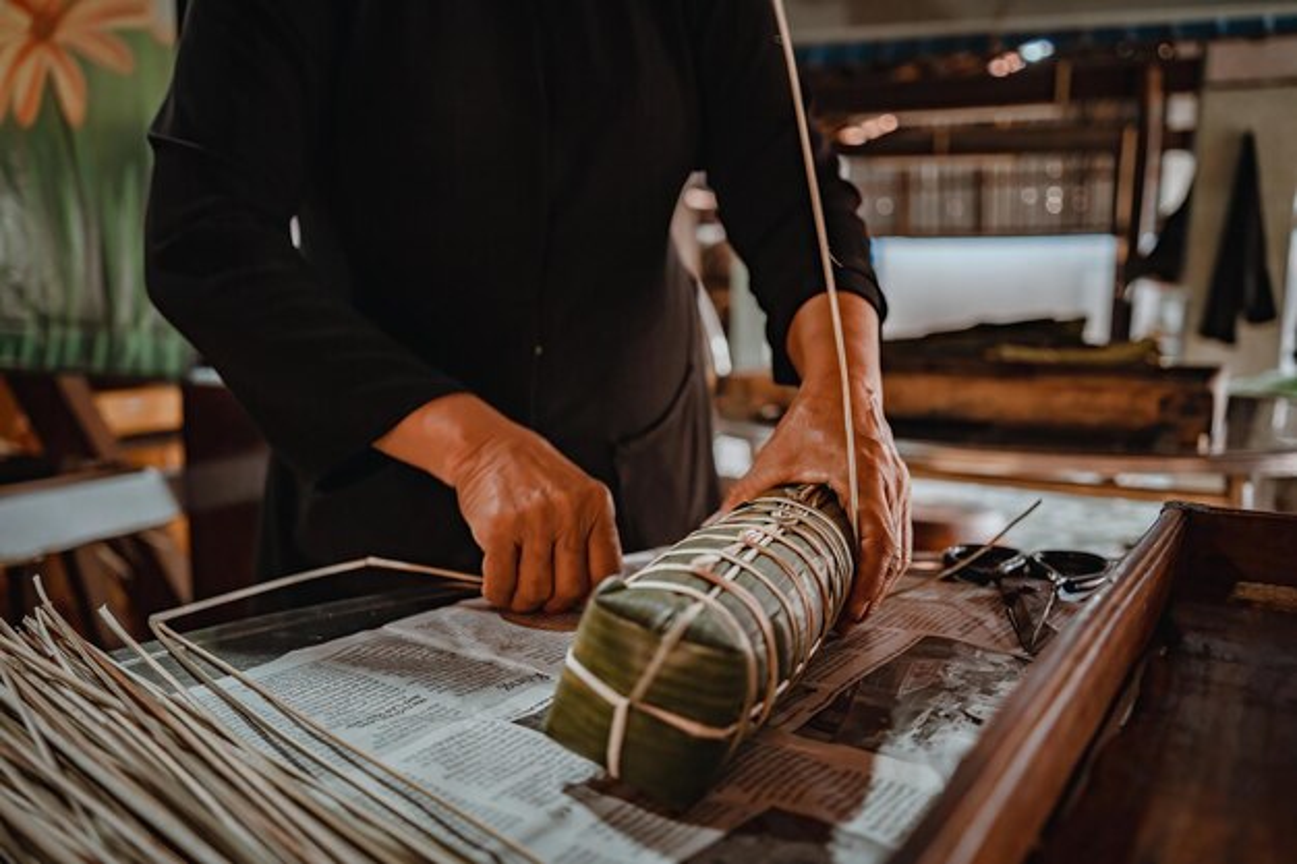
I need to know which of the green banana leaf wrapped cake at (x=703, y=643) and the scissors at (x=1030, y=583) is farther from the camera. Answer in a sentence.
Of the green banana leaf wrapped cake at (x=703, y=643) and the scissors at (x=1030, y=583), the more distant from the viewpoint is the scissors.

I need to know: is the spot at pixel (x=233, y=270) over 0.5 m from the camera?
yep

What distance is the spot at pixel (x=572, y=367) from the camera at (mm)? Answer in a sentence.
The spot at pixel (x=572, y=367) appears at a camera distance of 1343 mm.

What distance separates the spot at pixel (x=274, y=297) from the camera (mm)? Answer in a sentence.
In camera coordinates, the spot at pixel (x=274, y=297) has a depth of 1158 mm.

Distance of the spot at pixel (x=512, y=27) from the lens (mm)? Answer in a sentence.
In this image, the depth of the spot at pixel (x=512, y=27) is roughly 1283 mm.

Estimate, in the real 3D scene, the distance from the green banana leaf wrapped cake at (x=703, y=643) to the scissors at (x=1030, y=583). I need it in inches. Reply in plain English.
Straight-line distance, the green banana leaf wrapped cake at (x=703, y=643) to the scissors at (x=1030, y=583): 15.1 in.

